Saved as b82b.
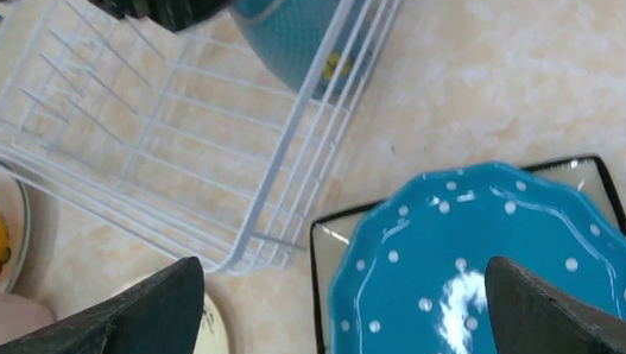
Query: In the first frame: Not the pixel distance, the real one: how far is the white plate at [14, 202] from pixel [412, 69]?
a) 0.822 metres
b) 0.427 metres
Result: b)
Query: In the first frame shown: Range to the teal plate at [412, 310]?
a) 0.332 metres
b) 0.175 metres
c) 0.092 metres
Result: a)
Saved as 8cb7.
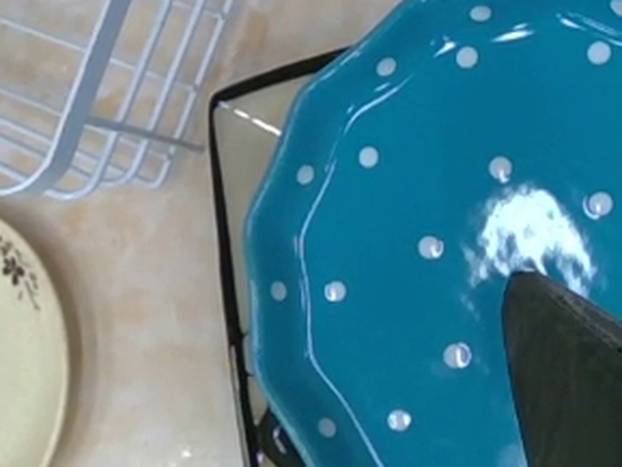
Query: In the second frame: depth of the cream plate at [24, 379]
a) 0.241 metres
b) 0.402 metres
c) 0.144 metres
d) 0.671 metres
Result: b)
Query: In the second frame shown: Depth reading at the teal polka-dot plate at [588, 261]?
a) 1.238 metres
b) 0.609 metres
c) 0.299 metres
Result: c)
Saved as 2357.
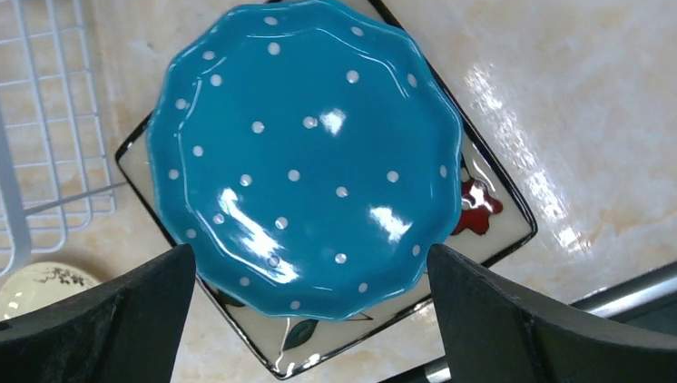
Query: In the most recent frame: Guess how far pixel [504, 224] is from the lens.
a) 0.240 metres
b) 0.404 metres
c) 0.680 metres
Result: a)
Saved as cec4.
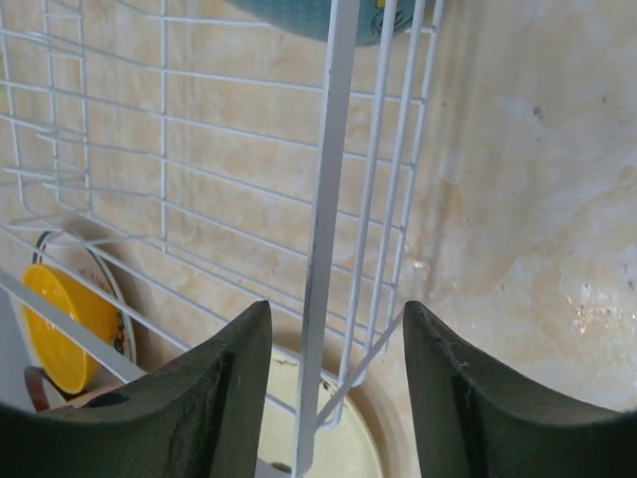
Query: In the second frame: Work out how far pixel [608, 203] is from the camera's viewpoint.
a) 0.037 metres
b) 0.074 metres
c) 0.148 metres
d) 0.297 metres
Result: d)
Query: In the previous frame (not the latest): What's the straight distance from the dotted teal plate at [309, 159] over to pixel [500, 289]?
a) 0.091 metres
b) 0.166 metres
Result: b)
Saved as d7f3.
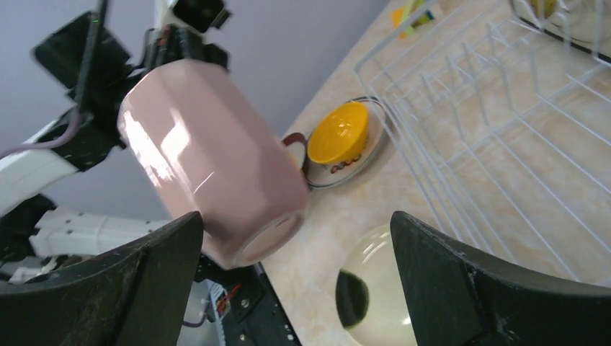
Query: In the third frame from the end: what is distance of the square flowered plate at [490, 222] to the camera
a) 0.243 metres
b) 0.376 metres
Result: a)
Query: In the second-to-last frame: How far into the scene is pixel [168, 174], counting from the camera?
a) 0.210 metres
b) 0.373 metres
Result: b)
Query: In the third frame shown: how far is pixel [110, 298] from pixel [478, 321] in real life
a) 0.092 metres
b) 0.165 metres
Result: a)
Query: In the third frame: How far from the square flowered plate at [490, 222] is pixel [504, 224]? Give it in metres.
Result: 0.008 metres
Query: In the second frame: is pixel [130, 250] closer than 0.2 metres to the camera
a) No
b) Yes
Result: a)
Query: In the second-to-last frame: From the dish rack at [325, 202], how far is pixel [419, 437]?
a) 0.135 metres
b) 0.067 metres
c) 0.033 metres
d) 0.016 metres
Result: b)
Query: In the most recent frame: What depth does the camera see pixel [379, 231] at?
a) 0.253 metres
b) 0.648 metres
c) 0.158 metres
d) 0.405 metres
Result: d)
